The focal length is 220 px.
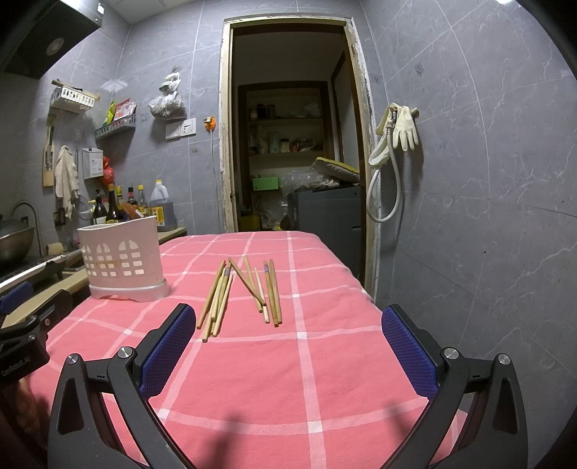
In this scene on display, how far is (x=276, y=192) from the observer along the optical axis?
7.302 feet

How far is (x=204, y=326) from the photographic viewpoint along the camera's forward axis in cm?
23.3

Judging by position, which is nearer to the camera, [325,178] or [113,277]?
[113,277]

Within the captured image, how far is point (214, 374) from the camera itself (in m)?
0.16

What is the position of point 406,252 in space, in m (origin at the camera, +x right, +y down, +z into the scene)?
(0.567, 0.055, 0.934)

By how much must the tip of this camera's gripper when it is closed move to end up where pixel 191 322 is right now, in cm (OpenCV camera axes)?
(-5.0, 0.5, -2.9)

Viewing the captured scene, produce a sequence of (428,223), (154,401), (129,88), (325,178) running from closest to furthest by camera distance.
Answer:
(154,401), (428,223), (129,88), (325,178)

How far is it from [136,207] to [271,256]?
2.896 ft

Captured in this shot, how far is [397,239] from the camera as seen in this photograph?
1.02 metres

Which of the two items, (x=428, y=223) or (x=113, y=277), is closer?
(x=113, y=277)

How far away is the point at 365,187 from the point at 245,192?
1368mm

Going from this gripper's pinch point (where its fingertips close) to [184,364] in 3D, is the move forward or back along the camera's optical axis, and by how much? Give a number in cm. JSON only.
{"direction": "forward", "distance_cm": 3.4}

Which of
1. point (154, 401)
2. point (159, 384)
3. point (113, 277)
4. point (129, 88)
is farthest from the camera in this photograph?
point (129, 88)

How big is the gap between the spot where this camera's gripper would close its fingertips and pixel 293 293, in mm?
185

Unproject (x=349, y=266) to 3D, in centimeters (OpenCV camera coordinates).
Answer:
(43.2, 17.3, 146.9)

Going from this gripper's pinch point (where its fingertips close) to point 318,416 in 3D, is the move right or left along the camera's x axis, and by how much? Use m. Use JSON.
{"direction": "right", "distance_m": 0.021}

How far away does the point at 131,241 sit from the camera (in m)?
0.27

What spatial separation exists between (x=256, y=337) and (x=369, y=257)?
40.26 inches

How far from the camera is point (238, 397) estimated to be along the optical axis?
5.27 inches

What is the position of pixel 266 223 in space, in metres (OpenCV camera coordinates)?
(-0.202, -0.180, 2.282)

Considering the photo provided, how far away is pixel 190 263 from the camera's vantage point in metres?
0.45

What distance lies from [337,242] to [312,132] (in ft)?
4.43

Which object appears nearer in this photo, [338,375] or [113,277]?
[338,375]

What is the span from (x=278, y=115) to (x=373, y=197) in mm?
1641

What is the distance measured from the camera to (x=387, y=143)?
816 mm

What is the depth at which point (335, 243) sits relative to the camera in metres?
1.44

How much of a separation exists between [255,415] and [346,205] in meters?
1.40
